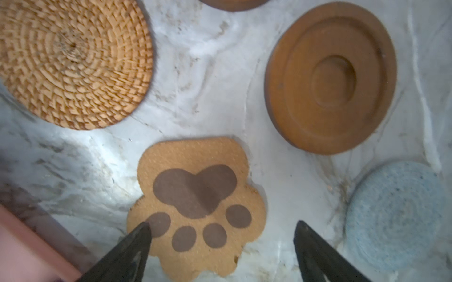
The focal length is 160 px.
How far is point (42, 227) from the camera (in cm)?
13.1
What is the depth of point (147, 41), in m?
0.12
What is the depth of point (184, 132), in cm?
13.1
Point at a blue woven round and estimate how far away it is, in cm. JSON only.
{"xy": [396, 207], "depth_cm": 15.2}
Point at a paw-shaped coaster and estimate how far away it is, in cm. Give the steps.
Pixel: (203, 210)
Endpoints: (128, 215), (264, 205)
Span in the image = √((264 − 128)² + (215 − 205)²) = 136 px
True span ≈ 11.4 cm
Depth = focal length × true span / span in the image = 160 × 11.4 / 136 = 13.4 cm
